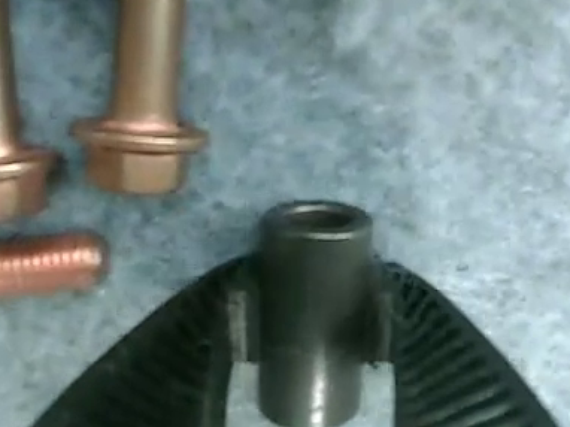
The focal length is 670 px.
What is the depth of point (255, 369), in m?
0.125
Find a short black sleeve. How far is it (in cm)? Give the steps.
Position in the image: (315, 251)
Edges: (233, 316), (388, 316)
Size in the image = 388 - 233 = 155 px
True size ≈ 2.5 cm
Distance = focal length · true size / size in the image = 670 · 2.5 / 155 = 10.8 cm
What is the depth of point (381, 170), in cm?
11.7
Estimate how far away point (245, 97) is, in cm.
11.3
